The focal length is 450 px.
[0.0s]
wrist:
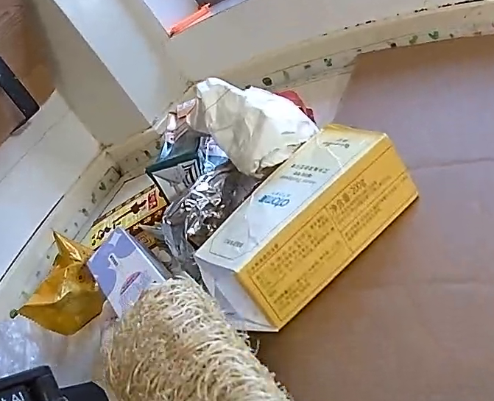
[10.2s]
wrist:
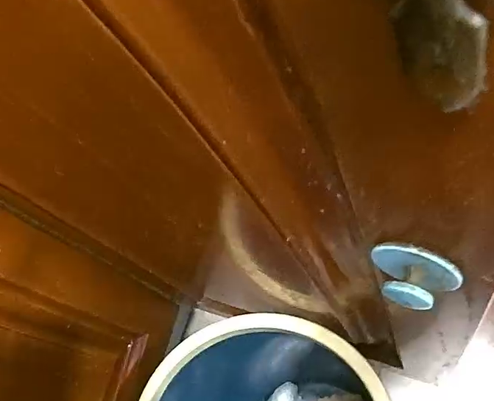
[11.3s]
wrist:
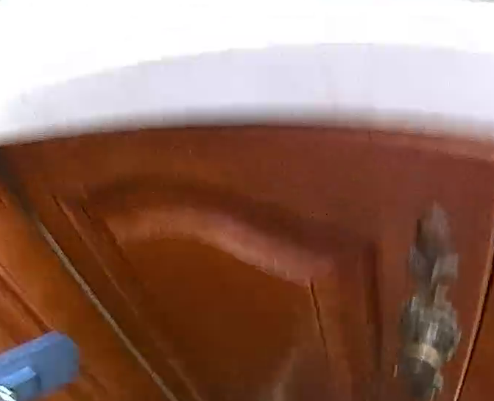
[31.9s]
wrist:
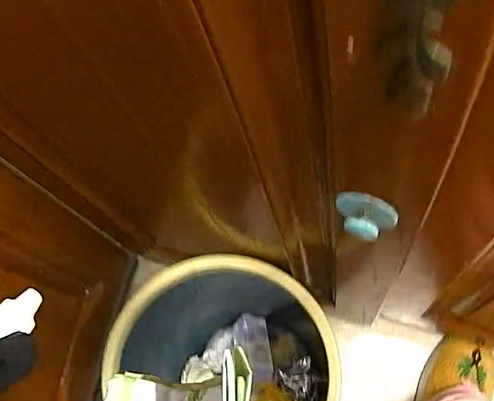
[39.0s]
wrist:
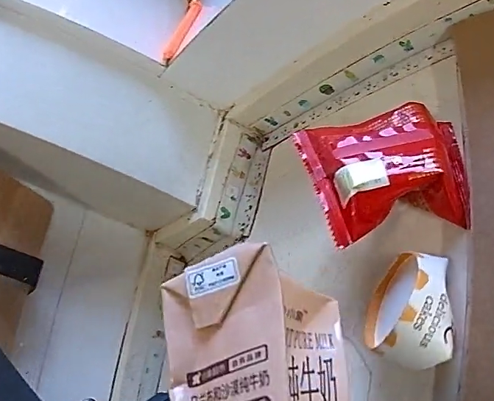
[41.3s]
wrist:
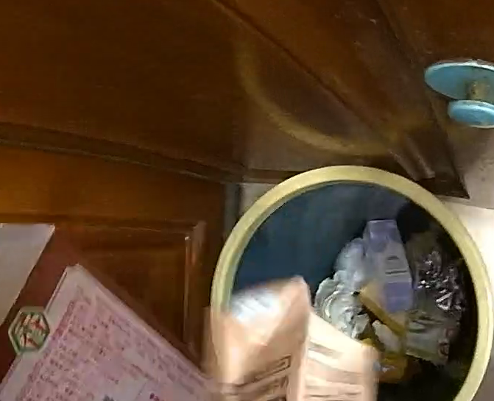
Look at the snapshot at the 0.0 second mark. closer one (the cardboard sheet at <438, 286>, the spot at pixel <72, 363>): the cardboard sheet at <438, 286>
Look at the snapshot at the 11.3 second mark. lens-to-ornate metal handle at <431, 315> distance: 20.9 cm
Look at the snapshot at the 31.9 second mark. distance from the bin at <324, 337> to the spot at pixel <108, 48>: 30.5 cm
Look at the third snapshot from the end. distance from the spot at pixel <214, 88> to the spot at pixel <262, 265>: 25.8 cm
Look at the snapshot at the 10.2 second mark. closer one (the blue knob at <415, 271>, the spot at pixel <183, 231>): the blue knob at <415, 271>
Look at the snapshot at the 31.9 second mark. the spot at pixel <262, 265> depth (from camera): 42.7 cm
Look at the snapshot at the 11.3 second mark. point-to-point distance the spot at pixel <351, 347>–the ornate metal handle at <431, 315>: 8.0 cm
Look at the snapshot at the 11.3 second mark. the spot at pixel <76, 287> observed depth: 42.8 cm
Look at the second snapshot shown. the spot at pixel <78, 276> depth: 43.6 cm
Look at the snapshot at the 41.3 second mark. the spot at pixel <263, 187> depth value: 63.1 cm
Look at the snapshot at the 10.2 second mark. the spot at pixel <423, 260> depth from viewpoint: 14.4 cm
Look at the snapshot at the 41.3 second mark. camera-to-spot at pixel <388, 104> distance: 20.7 cm
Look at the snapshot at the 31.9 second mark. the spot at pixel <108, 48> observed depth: 18.6 cm
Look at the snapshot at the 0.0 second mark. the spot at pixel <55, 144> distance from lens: 50.1 cm
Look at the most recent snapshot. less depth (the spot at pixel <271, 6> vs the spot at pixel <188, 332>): the spot at pixel <271, 6>
